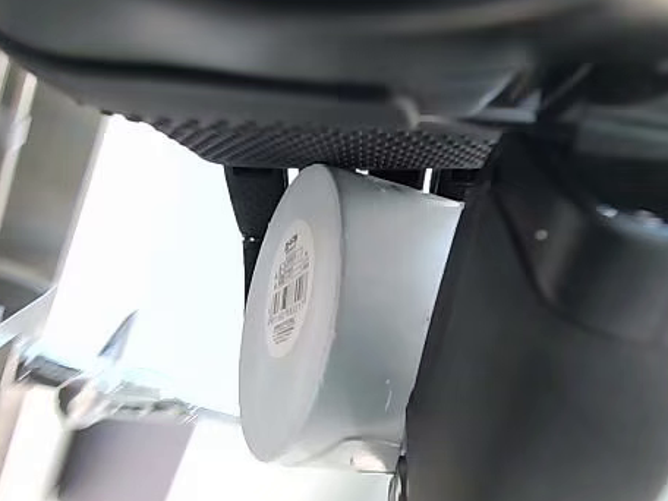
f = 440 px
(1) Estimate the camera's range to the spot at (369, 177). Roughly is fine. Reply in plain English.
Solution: Estimated at 89 millimeters.
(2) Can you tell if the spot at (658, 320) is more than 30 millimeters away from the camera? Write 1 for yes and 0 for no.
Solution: 1
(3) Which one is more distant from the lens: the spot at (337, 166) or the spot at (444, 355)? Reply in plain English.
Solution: It's the spot at (337, 166).
